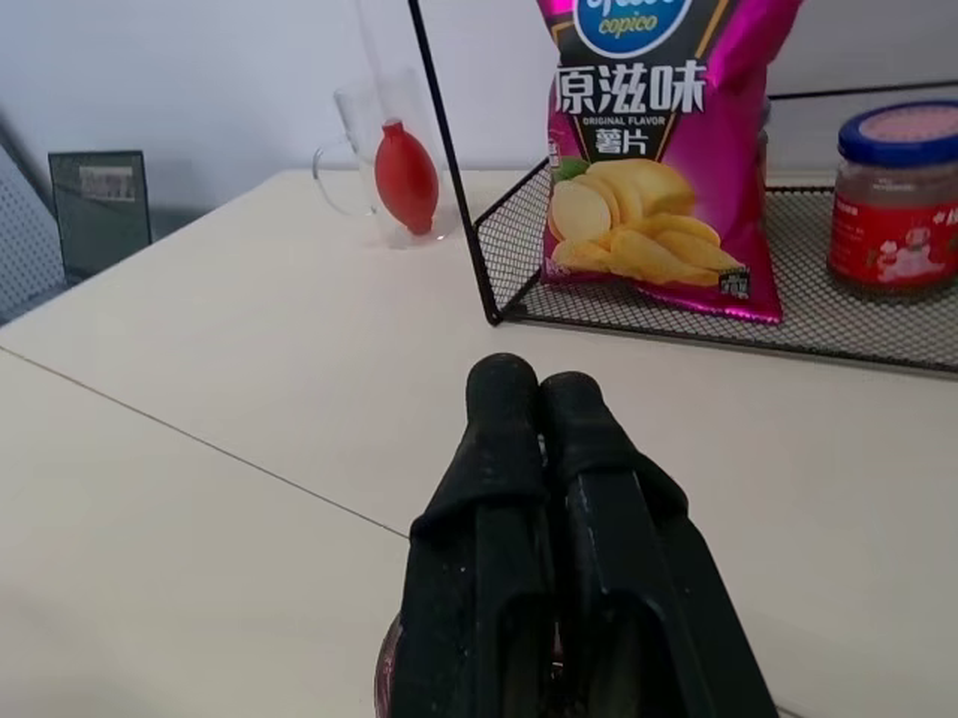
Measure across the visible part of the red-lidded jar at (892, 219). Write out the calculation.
Actual size ≈ 8.8 cm
Edges: (892, 105), (892, 287)
Apparent size = 287 - 105 = 182 px
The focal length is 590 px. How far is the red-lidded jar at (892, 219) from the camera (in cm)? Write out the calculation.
Depth = focal length * actual size / apparent size = 590 * 8.8 / 182 = 28.5 cm
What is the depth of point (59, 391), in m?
0.426
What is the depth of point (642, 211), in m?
0.286
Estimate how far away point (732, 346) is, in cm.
29.7
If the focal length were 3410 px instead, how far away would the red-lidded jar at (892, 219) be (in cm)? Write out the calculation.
Depth = focal length * actual size / apparent size = 3410 * 8.8 / 182 = 164.9 cm
